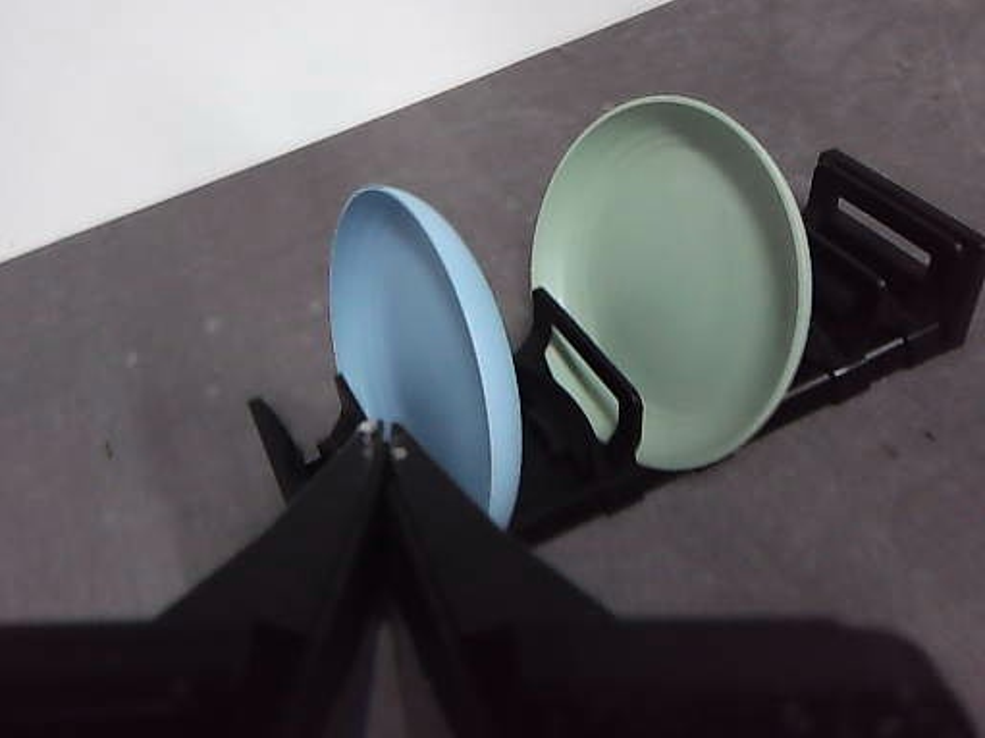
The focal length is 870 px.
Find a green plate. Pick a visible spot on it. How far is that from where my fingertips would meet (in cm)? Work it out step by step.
Where the fingertips would meet: pixel (382, 453), depth ≈ 13.3 cm
Green plate: pixel (669, 247), depth ≈ 50.3 cm
Ahead = object depth - fingertip depth = 50.3 - 13.3 = 37.0 cm
Right of the fingertips ≈ 16.5 cm
Down from the fingertips ≈ -4.3 cm
Distance = sqrt(ahead^2 + right^2 + down^2) = sqrt(37.0^2 + 16.5^2 + (-4.3)^2) = 40.7 cm
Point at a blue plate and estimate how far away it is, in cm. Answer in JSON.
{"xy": [421, 343], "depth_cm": 47.6}
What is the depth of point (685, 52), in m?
0.807
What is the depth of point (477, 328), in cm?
36.0
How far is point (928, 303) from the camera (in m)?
0.497
